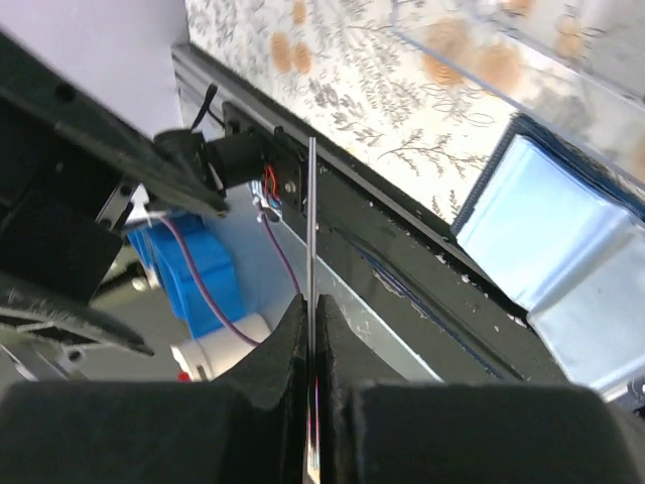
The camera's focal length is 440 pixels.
Prompt: How far into the scene is the spot at pixel 297,189, counting from the camera? (in meters) Format: JSON
Response: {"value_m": 0.498}

Prompt: How far is the spot at pixel 590,85 located from the spot at pixel 297,189? (in meters) Format: JSON
Response: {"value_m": 0.324}

Prompt: When you look at this photo, can you tell me which of the two, the spot at pixel 398,248 or the spot at pixel 18,198, is positioned farther away from the camera that took it? Format: JSON
Response: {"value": "spot at pixel 398,248"}

